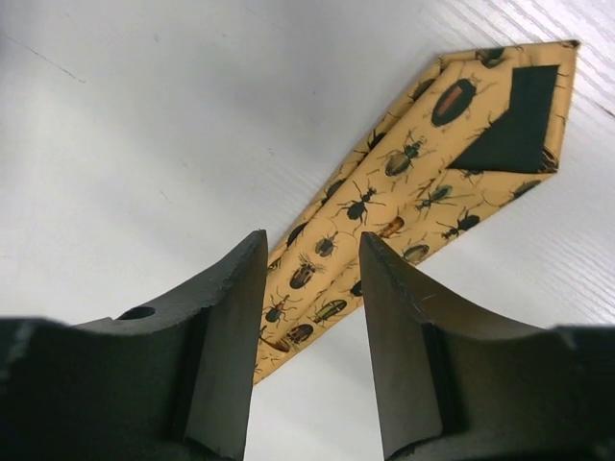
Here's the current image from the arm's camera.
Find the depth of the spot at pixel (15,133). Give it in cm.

24.7 cm

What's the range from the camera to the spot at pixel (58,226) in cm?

27.9 cm

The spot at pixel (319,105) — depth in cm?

20.1 cm

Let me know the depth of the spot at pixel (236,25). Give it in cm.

19.3 cm

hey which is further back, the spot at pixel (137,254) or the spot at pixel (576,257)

the spot at pixel (137,254)

